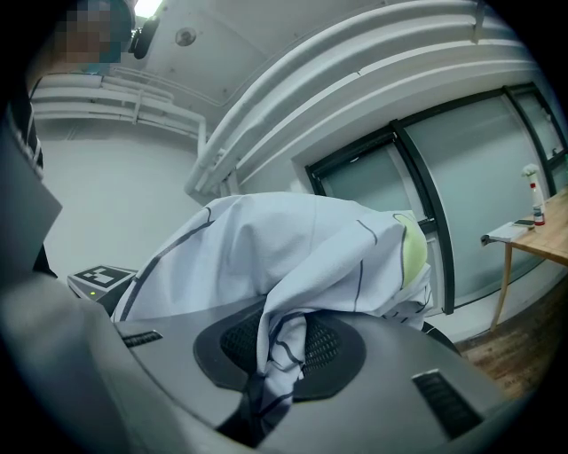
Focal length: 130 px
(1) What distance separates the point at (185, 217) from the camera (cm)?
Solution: 124.1cm
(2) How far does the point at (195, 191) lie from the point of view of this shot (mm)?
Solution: 1416mm
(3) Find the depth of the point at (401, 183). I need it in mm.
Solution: 860mm
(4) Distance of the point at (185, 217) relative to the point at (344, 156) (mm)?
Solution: 1688mm
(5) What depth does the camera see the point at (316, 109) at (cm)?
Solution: 82.9cm
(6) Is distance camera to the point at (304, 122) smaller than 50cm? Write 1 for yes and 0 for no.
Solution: 0
